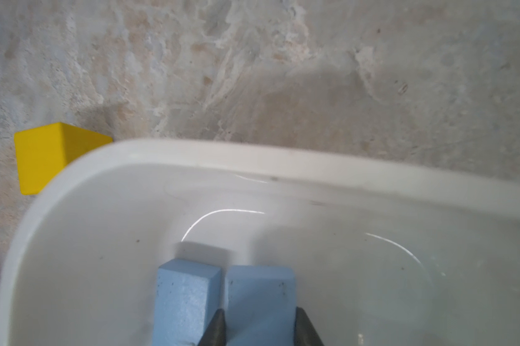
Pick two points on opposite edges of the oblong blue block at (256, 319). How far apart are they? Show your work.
Real span ≈ 2.7 cm
Edges: (225, 319), (295, 319)
Span in pixels = 295 - 225 = 70 px
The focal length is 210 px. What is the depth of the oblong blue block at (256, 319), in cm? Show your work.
Depth = focal length × real span / span in pixels = 210 × 2.7 / 70 = 8.1 cm
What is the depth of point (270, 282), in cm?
8.2
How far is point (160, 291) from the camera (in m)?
0.10
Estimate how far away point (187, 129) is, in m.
0.12
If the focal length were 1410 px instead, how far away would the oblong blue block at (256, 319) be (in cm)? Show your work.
Depth = focal length × real span / span in pixels = 1410 × 2.7 / 70 = 54.4 cm
